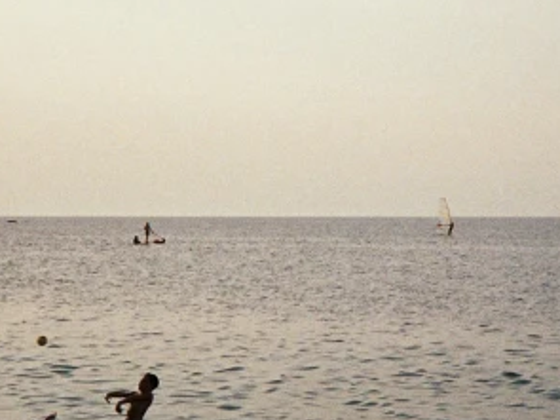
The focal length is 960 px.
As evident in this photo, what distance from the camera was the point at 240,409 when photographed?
25056mm

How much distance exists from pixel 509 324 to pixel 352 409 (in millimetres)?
22904

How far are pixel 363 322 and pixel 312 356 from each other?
12641 millimetres

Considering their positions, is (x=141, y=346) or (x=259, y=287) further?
(x=259, y=287)

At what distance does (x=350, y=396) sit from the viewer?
88.1ft

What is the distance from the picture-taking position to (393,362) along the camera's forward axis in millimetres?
33599

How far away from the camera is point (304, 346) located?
38.1 m

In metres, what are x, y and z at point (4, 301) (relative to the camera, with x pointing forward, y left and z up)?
(58.59, 15.71, -5.18)

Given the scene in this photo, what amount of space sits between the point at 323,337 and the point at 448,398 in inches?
599

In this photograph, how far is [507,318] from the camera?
1911 inches

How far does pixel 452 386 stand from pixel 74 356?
14.0 metres

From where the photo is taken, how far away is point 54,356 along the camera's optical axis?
3517 centimetres

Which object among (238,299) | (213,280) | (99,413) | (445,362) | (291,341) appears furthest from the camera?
(213,280)

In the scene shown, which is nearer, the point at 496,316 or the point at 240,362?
the point at 240,362

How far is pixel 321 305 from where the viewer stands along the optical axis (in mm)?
57361

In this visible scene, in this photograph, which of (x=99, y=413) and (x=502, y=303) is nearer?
(x=99, y=413)

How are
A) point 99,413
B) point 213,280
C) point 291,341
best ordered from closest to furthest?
point 99,413 → point 291,341 → point 213,280

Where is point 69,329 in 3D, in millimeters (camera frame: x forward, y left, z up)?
(43870, 9030, -5152)

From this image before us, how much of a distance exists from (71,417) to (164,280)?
55395 millimetres

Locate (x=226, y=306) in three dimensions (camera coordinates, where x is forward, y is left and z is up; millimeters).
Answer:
(55709, 2865, -5440)

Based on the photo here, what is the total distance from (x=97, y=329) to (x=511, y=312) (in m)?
21.8

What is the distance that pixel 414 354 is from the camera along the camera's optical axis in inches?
1403

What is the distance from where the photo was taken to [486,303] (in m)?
57.8
